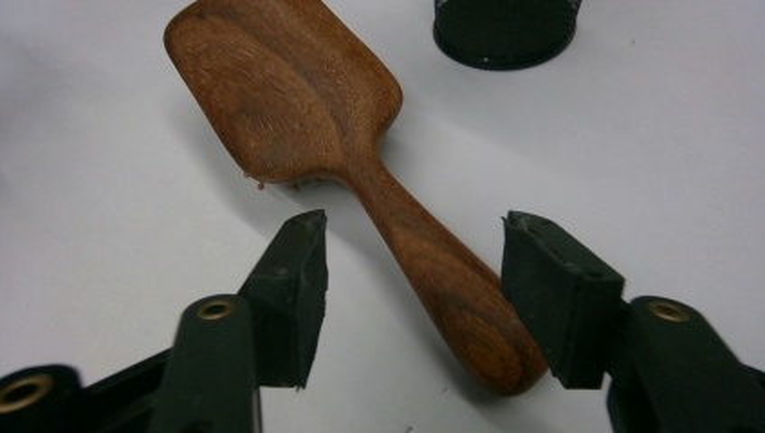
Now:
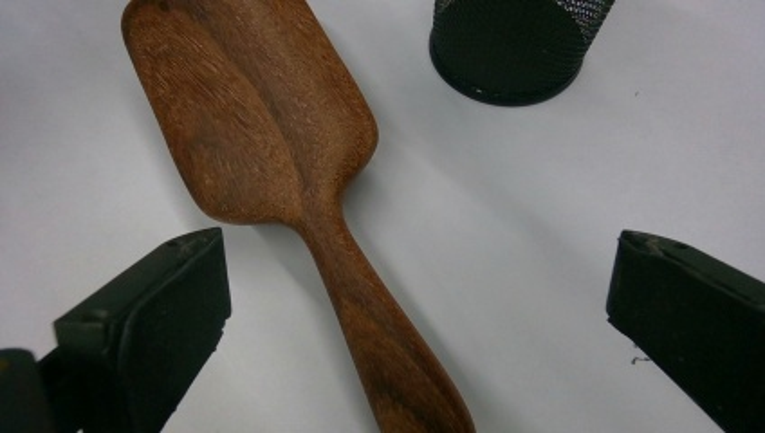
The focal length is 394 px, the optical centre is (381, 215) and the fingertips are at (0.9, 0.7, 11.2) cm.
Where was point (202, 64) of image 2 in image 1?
[239, 52]
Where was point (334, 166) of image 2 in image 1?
[368, 116]
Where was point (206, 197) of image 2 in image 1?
[252, 159]
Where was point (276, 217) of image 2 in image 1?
[320, 165]
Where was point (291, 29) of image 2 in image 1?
[313, 18]
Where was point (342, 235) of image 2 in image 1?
[384, 173]
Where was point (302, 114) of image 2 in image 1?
[332, 78]
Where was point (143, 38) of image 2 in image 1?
[184, 43]
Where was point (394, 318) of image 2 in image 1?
[445, 237]
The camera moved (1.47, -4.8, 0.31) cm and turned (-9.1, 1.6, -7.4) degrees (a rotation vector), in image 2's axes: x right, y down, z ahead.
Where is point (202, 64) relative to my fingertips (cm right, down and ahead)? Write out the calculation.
In image 1: (239, 52)
Lens distortion: small
Corrected for the turn = (239, 52) rotated by (9.1, -1.6, 7.4) degrees = (242, -49)
Parallax in y = -49 - 64 = -113 px
Pixels from centre = -49 - 215 = -264 px
Depth = (focal length * move down - pixels from centre * move ahead) / parallax = (394 * (-4.8) - (-264) * 0.31) / (-113) = (-1891.2 - (-81.84)) / (-113) = -1809.36 / (-113) = 16.0 cm
Right of the camera = (x - centre x) * depth / focal length = (202 - 381) * 16.0 / 394 = -7.3 cm
Down from the camera = (y - centre y) * depth / focal length = (64 - 215) * 16.0 / 394 = -6.1 cm
Offset = (right, down, depth) - fingertips = (-7.3, -6.1, 16.0) - (0.9, 0.7, 11.2) = (-8.2, -6.8, 4.8) cm
If I closed now, would that point be between the fingertips? no
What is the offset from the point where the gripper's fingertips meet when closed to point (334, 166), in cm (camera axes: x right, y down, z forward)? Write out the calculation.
In image 1: (368, 116)
Lens distortion: small
Corrected for the turn = (368, 116) rotated by (9.1, -1.6, 7.4) degrees = (374, 44)
Parallax in y = 44 - 166 = -122 px
Pixels from centre = 44 - 215 = -171 px
Depth = (focal length * move down - pixels from centre * move ahead) / parallax = (394 * (-4.8) - (-171) * 0.31) / (-122) = (-1891.2 - (-53.01)) / (-122) = -1838.19 / (-122) = 15.1 cm
Right of the camera = (x - centre x) * depth / focal length = (334 - 381) * 15.1 / 394 = -1.8 cm
Down from the camera = (y - centre y) * depth / focal length = (166 - 215) * 15.1 / 394 = -1.9 cm
Offset = (right, down, depth) - fingertips = (-1.8, -1.9, 15.1) - (0.9, 0.7, 11.2) = (-2.7, -2.6, 3.9) cm
If I closed now, would that point be between the fingertips? no
